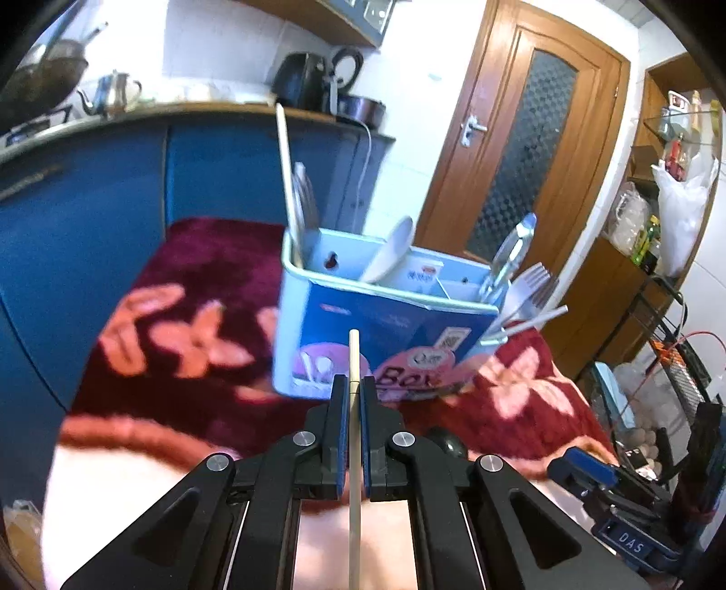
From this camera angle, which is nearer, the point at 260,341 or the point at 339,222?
the point at 260,341

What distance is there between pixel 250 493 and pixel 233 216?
69.6 cm

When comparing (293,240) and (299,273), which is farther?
(293,240)

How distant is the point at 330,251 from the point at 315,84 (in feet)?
3.443

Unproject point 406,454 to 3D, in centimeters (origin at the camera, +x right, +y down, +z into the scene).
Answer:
(1.4, 4.1, 7.1)

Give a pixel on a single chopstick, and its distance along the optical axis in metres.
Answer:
(354,359), 0.127 metres

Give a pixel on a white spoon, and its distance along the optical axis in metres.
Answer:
(393,250), 0.187 metres

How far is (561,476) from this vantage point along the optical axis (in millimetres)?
137

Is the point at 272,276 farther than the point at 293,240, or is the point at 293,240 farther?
the point at 272,276

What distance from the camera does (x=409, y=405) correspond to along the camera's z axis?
230 millimetres

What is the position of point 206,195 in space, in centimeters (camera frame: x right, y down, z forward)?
(-32.9, -25.2, 51.4)

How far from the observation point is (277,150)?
64.6 centimetres

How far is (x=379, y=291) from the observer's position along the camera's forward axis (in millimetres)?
148

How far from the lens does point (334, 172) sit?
99.0 centimetres

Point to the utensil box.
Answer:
(363, 336)

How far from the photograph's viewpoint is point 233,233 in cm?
39.1

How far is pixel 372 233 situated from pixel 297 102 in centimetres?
91.3

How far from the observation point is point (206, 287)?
27.9 centimetres

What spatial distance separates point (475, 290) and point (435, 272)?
0.161 ft

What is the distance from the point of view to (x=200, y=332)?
23.3 centimetres
